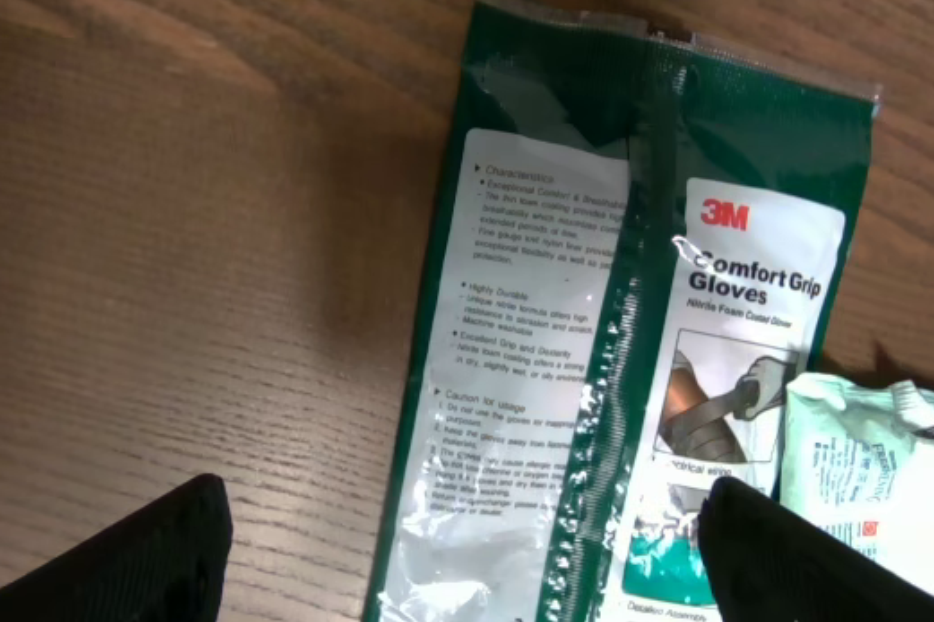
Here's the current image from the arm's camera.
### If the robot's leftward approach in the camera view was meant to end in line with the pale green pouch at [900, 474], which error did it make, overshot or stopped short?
Overshot

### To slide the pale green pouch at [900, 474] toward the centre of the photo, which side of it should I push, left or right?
Right

